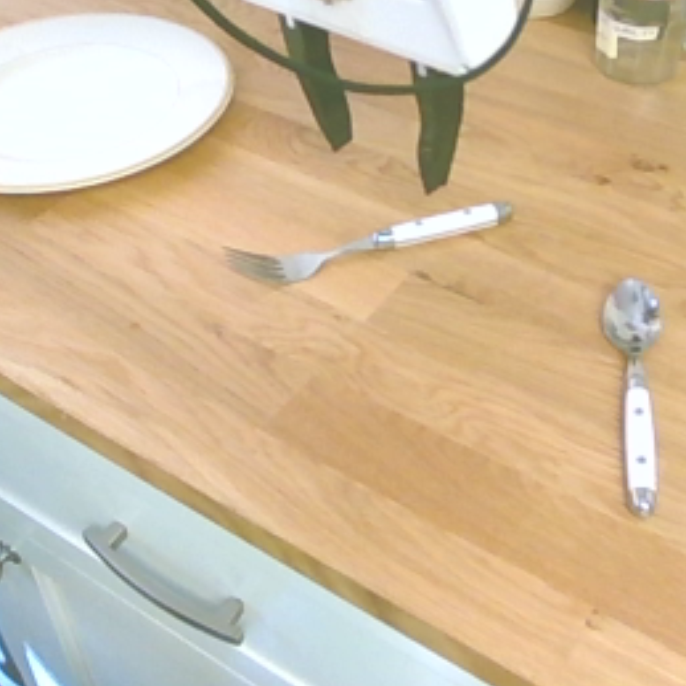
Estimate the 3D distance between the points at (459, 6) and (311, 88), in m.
0.172
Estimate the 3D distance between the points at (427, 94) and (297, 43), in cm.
10.7
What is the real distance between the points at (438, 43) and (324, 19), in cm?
8.9
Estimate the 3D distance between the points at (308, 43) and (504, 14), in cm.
14.9
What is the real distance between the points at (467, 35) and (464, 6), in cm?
1.5
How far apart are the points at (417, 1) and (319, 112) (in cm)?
15.1
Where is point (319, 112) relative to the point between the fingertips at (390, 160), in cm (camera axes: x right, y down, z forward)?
-4.4, -3.0, 0.8
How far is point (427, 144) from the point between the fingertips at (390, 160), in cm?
6.1
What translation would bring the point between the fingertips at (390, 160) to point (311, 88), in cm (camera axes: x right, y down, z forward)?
-4.9, -4.4, 0.0
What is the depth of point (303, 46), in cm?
62.4
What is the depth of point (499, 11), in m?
0.510
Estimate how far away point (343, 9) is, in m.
0.564
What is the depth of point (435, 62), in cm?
54.4
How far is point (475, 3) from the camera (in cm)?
49.7
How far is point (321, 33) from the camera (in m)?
0.621
